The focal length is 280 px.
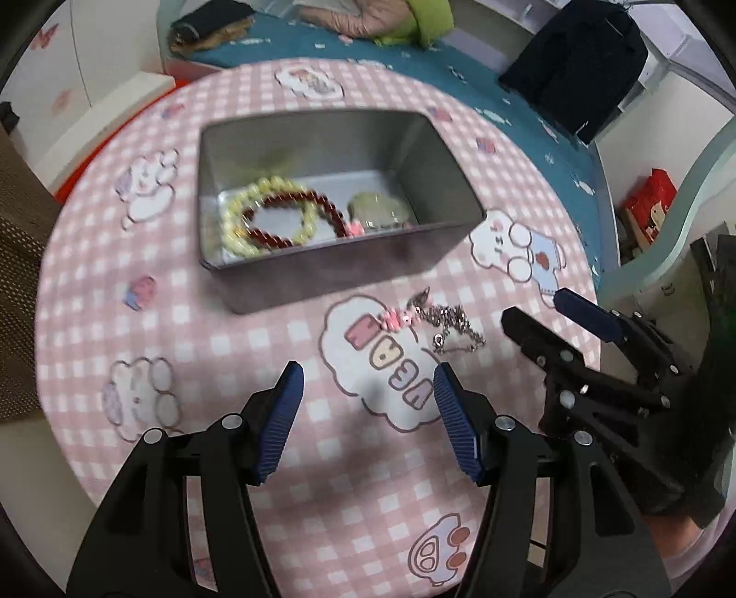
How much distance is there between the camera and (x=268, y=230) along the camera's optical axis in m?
0.175

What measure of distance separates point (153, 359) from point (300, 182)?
0.159 meters

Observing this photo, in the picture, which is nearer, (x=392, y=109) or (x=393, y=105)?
(x=392, y=109)

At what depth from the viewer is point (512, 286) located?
21.6cm

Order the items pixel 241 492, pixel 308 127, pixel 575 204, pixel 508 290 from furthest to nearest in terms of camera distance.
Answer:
pixel 575 204 → pixel 508 290 → pixel 308 127 → pixel 241 492

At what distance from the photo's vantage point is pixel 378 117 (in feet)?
0.516

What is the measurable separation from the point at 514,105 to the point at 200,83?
133.0cm

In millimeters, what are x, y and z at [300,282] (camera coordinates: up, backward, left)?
(7, -140, 35)

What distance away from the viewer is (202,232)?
0.336ft

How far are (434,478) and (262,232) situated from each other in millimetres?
191

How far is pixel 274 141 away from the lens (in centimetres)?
15.2

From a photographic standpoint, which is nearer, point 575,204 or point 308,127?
point 308,127

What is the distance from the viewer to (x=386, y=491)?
5.58 inches

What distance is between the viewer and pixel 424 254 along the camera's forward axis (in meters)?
0.163

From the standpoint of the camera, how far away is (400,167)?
0.682 ft

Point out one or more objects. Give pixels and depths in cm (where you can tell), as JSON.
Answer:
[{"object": "dark red bead bracelet", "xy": [331, 211]}, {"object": "pale yellow bead bracelet", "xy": [236, 213]}, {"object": "round pink checked table", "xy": [137, 240], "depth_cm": 14.9}, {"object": "grey metal tin", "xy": [350, 275], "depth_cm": 15.7}]

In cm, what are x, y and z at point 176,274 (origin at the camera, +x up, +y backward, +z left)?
(1.3, -15.1, 12.3)

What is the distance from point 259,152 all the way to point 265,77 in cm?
18.0
